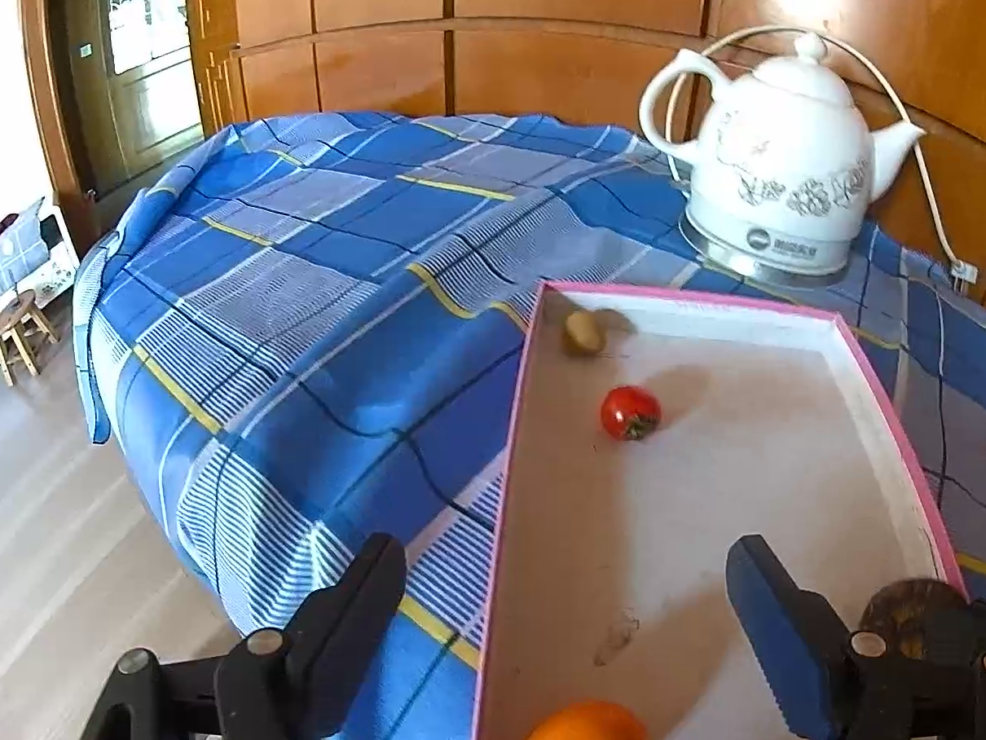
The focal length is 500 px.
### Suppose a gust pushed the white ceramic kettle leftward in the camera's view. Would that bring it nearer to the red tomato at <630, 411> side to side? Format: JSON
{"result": "yes"}

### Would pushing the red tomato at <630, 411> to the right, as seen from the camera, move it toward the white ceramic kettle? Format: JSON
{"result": "yes"}

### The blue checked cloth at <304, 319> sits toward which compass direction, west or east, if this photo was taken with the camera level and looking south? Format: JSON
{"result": "east"}

